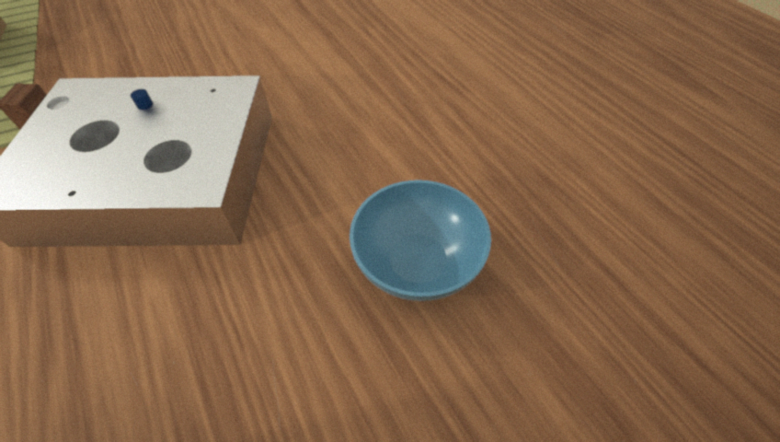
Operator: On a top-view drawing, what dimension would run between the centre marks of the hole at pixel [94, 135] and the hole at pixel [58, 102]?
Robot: 7.2 cm.
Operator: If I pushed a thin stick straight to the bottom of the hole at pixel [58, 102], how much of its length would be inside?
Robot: 0.4 cm.
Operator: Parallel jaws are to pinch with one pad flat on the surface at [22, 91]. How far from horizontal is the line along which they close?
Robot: 89 degrees.
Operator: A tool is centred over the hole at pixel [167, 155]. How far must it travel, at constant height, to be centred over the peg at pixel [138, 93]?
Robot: 8.1 cm.
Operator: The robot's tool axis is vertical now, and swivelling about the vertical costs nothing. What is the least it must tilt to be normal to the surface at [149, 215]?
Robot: 90 degrees.
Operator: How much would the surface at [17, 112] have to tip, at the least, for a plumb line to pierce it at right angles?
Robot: 90 degrees.
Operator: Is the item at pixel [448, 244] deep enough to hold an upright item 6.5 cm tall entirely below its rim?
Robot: No.
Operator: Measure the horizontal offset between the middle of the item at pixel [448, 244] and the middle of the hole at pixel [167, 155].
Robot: 22.4 cm.
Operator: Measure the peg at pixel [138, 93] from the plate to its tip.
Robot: 1.3 cm.
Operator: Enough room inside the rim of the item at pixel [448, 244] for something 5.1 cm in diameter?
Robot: Yes.
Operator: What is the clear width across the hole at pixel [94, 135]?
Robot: 4.2 cm.
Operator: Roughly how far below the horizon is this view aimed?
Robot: 53 degrees.
